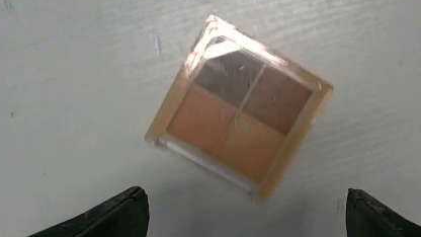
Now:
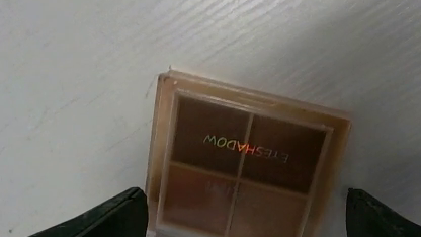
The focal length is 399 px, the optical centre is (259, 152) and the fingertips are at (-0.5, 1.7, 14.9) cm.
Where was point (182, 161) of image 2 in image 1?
[202, 86]
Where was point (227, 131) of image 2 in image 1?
[244, 71]
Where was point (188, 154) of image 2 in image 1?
[208, 81]
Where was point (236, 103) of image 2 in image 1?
[256, 53]
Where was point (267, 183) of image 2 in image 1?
[260, 119]
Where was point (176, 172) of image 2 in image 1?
[194, 94]
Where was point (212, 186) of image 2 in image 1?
[218, 111]
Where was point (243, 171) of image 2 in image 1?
[245, 106]
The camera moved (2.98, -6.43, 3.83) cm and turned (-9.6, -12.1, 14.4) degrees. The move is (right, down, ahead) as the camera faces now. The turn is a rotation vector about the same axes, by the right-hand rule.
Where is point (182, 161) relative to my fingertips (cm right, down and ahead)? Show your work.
Same point in image 1: (202, 86)
Lens distortion: small
Without the rotation = (202, 86) rotated by (9.6, 12.1, -14.4) degrees = (262, 23)
Parallax in y = 23 - 161 = -138 px
Pixels from centre = 23 - 152 = -129 px
Depth = (focal length × move down - pixels from centre × move ahead) / parallax = (399 × (-6.43) - (-129) × 3.83) / (-138) = (-2565.57 - (-494.07)) / (-138) = -2071.5 / (-138) = 15.0 cm
Right of the camera = (x - centre x) × depth / focal length = (182 - 259) × 15.0 / 399 = -2.9 cm
Down from the camera = (y - centre y) × depth / focal length = (161 - 152) × 15.0 / 399 = 0.3 cm
Offset = (right, down, depth) - fingertips = (-2.9, 0.3, 15.0) - (-0.5, 1.7, 14.9) = (-2.4, -1.4, 0.1) cm
If I closed now, would that point be between the fingertips? maybe
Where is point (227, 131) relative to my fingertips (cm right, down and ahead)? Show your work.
Same point in image 1: (244, 71)
Lens distortion: small
Without the rotation = (244, 71) rotated by (9.6, 12.1, -14.4) degrees = (300, -7)
Parallax in y = -7 - 131 = -138 px
Pixels from centre = -7 - 152 = -159 px
Depth = (focal length × move down - pixels from centre × move ahead) / parallax = (399 × (-6.43) - (-159) × 3.83) / (-138) = (-2565.57 - (-608.97)) / (-138) = -1956.6 / (-138) = 14.2 cm
Right of the camera = (x - centre x) × depth / focal length = (227 - 259) × 14.2 / 399 = -1.1 cm
Down from the camera = (y - centre y) × depth / focal length = (131 - 152) × 14.2 / 399 = -0.7 cm
Offset = (right, down, depth) - fingertips = (-1.1, -0.7, 14.2) - (-0.5, 1.7, 14.9) = (-0.6, -2.4, -0.7) cm
If I closed now, would that point be between the fingertips? no
